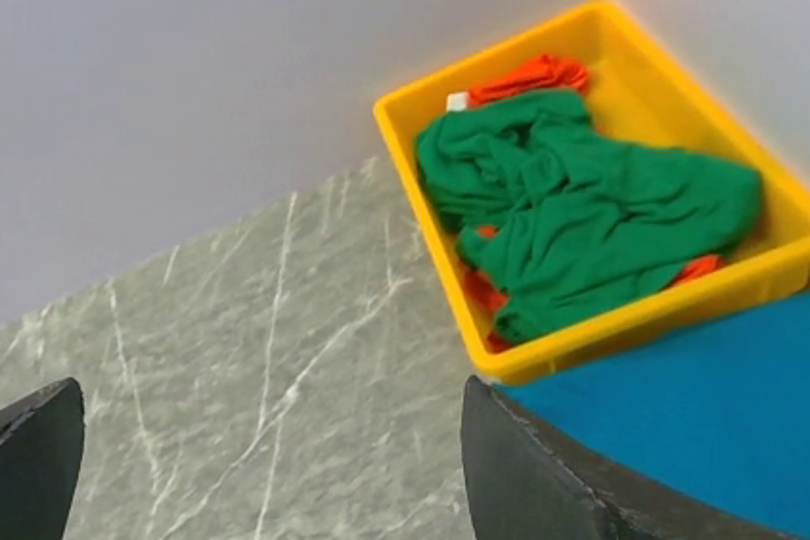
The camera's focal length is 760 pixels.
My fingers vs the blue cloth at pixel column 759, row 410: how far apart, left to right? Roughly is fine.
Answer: Right 29 cm.
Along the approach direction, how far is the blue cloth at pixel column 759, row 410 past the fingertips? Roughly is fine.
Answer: About 17 cm.
